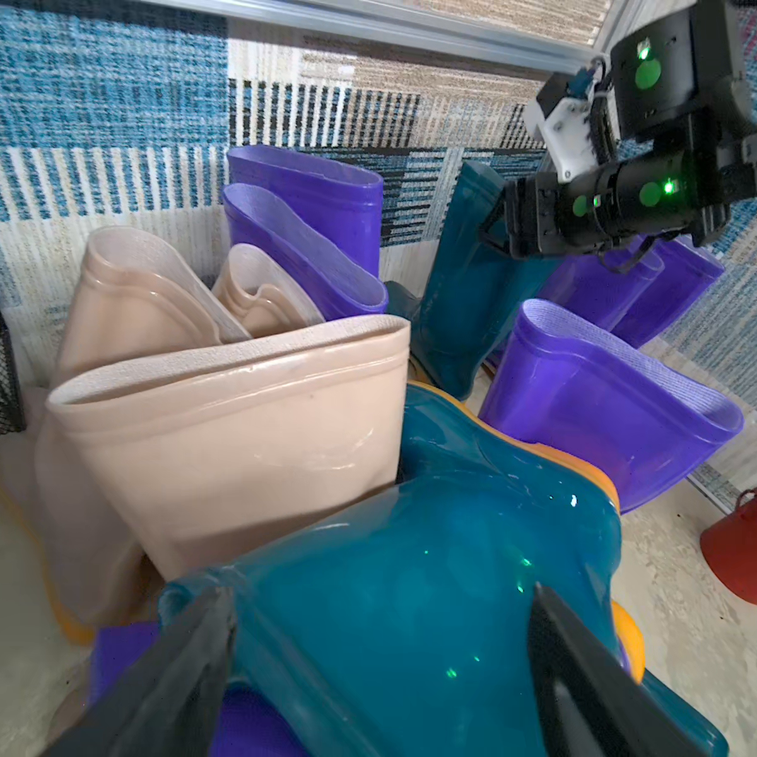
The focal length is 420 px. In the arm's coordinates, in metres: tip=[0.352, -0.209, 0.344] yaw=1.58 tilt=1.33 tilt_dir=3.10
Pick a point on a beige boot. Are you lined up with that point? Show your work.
Beige boot: pixel (233, 440)
Where the gripper would land if lowered vertically: (343, 690)
Offset right in the picture ≈ -0.057 m
Offset up in the picture ≈ 0.089 m
Picture right, in the arm's axes = (cos(yaw), sin(yaw)) = (cos(1.58), sin(1.58)) = (-0.009, 1.000)
Picture up, in the arm's axes = (-sin(yaw), cos(yaw)) = (-1.000, -0.009)
Move = offset right * picture right + offset up * picture up = -0.057 * (-0.009, 1.000) + 0.089 * (-1.000, -0.009) = (-0.088, -0.058) m
New position = tip + move = (0.352, -0.209) + (-0.088, -0.058) = (0.264, -0.267) m
Distance to move = sqrt((-0.088)^2 + (-0.058)^2) = 0.105 m
Lined up (within 0.02 m)? 0.105 >= 0.02, so no
